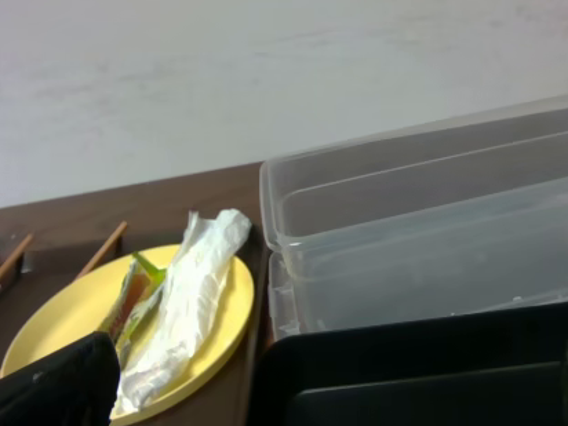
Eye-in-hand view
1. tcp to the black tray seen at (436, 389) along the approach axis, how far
12.6 cm forward.
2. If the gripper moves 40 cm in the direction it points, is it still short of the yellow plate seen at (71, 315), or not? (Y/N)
N
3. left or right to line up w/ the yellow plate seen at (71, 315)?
Left, I think.
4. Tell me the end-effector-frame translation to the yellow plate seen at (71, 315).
Move 21.8 cm left, 16.0 cm down and 22.5 cm forward.
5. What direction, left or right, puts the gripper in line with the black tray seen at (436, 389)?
Right, that's it.
